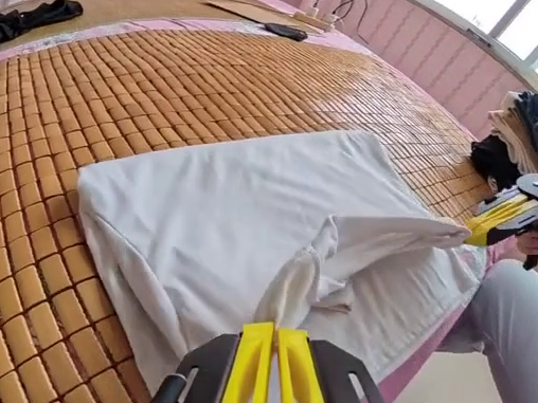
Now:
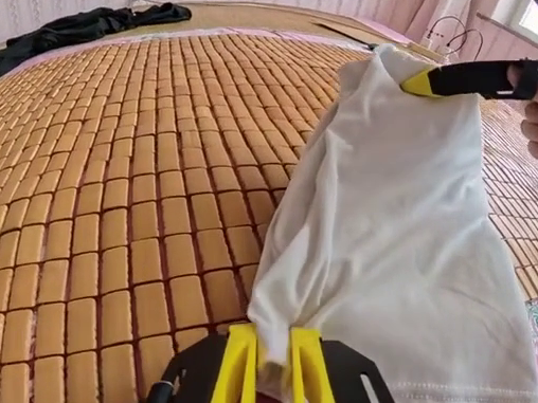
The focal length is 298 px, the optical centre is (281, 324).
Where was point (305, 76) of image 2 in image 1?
[232, 78]
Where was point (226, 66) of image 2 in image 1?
[157, 74]
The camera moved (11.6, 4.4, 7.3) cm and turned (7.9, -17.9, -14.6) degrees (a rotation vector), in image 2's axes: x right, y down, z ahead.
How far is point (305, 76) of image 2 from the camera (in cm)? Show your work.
In image 1: (232, 78)
Lens distortion: too large to triangulate
Estimated depth ≈ 39.1 cm
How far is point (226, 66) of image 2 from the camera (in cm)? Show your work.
In image 1: (157, 74)
Lens distortion: too large to triangulate
Estimated depth ≈ 37.5 cm
